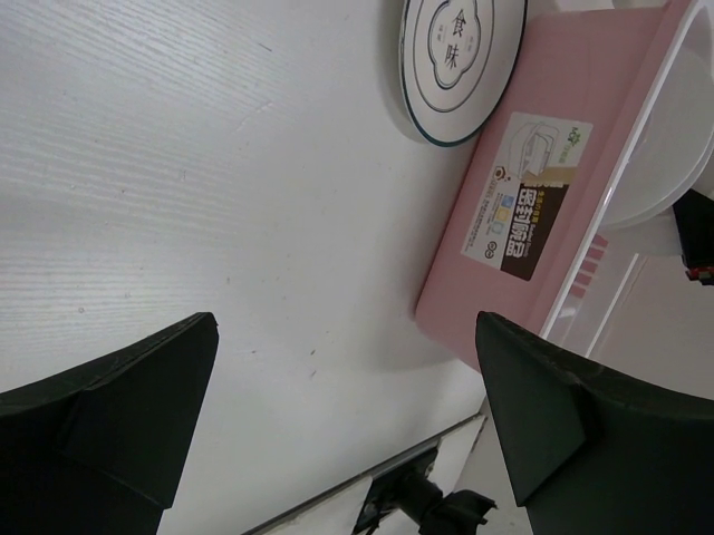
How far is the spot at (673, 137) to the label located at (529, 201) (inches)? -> It's about 4.9in.
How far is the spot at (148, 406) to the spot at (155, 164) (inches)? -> It's about 6.5in.
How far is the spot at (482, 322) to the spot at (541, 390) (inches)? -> It's about 1.9in.
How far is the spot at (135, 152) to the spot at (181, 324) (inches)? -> It's about 5.2in.
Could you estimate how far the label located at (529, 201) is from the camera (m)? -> The camera is 0.409m from the label located at (529, 201).
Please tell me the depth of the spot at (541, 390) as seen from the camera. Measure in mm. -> About 97mm.
